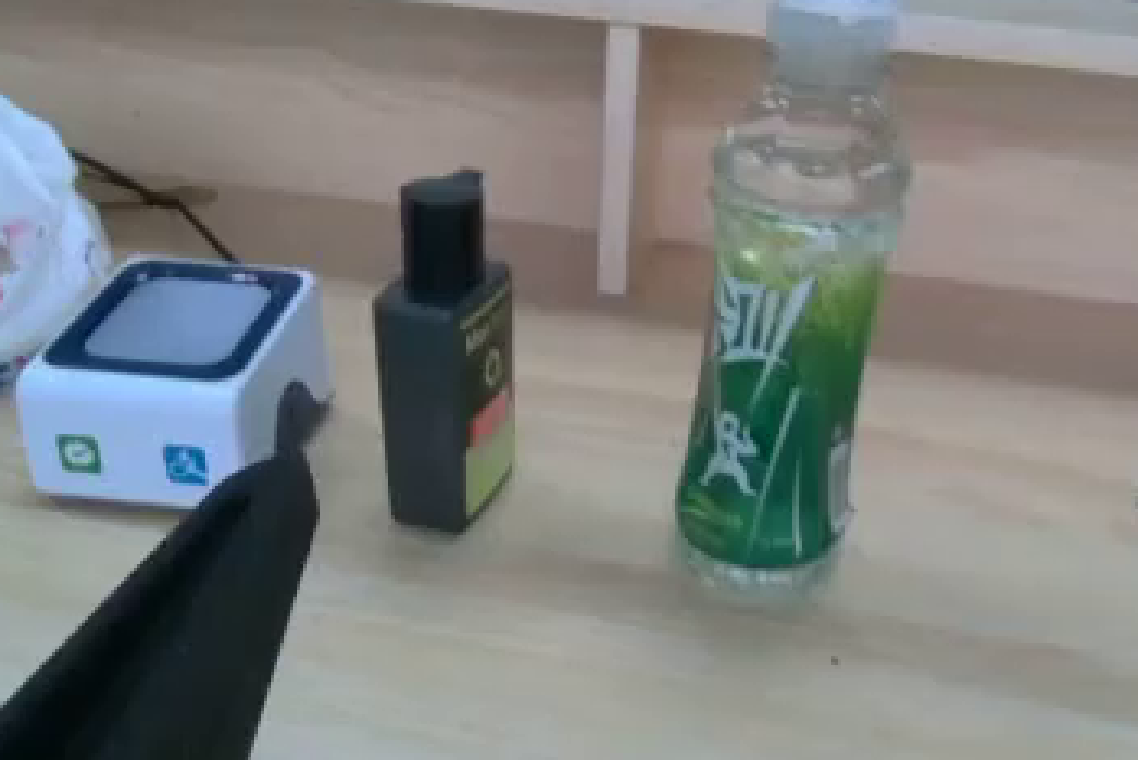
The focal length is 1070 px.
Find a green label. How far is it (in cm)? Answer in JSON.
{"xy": [784, 311], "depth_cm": 35.2}
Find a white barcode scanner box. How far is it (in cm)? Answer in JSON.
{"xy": [177, 380], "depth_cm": 43.3}
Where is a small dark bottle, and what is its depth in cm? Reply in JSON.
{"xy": [445, 363], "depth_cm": 40.9}
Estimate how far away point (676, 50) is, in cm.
65.8
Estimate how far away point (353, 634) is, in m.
0.409
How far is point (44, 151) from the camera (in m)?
0.613
